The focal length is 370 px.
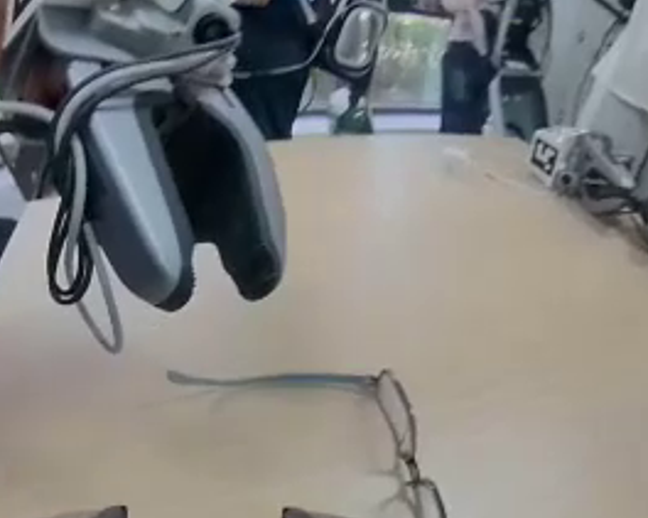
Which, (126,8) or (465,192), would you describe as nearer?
(126,8)

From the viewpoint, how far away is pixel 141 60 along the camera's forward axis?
137mm

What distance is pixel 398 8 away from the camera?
6.868 feet

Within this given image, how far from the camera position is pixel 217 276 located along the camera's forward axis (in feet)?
1.16

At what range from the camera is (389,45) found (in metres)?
2.32

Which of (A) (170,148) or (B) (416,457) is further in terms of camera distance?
(B) (416,457)

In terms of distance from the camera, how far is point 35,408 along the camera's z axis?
203mm

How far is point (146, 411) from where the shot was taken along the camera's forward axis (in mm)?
223

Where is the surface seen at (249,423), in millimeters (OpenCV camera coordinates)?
(-47, 111, 231)

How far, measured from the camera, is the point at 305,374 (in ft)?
0.89

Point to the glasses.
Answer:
[403,435]

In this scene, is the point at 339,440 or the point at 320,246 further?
the point at 320,246

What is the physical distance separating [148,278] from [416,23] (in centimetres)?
274.5

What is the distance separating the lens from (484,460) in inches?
9.21

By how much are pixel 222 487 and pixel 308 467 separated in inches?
2.19

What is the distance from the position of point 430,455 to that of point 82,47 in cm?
29.2

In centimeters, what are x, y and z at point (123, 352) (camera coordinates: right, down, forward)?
(-15.9, 7.3, 26.1)
